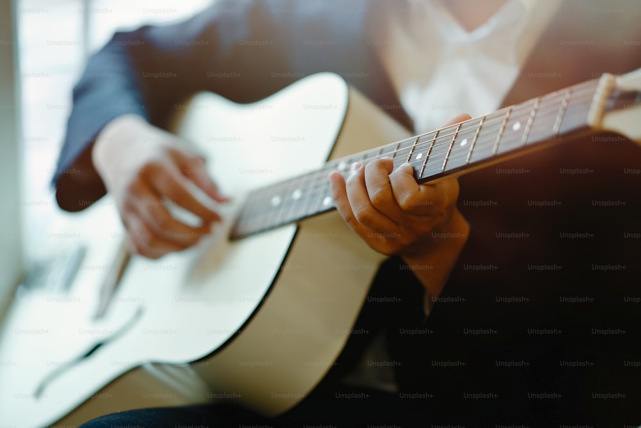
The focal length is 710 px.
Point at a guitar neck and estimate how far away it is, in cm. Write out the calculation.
Location: (438, 153)
Edges: (238, 217), (607, 96)
Size in pixels = sqrt((607 - 238)^2 + (217 - 96)^2) = 388 px
Physical size ≈ 39.0 cm
Distance = focal length * physical size / size in pixels = 710 * 39.0 / 388 = 71.4 cm
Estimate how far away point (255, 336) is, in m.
0.890
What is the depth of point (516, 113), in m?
0.684
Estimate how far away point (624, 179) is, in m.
0.832
